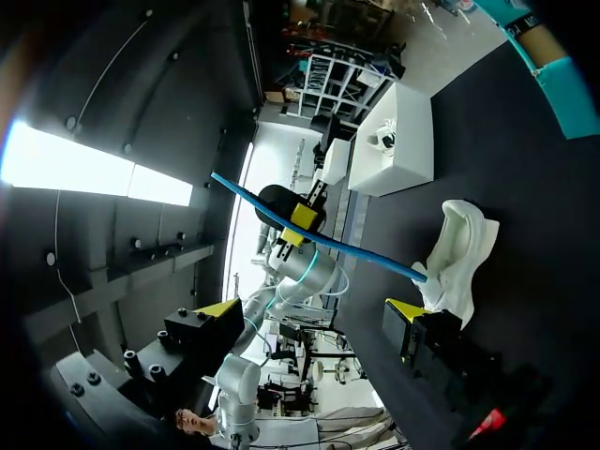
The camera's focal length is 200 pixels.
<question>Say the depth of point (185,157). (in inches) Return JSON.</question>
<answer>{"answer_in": 118.0}</answer>
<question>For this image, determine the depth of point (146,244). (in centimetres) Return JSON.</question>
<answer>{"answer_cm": 233.4}</answer>
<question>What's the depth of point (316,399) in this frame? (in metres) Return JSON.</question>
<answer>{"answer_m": 3.039}</answer>
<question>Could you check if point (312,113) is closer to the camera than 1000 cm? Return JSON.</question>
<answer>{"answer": true}</answer>
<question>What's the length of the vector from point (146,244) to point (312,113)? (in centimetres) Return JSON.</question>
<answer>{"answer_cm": 465.5}</answer>
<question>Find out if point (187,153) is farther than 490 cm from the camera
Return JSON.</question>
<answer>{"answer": false}</answer>
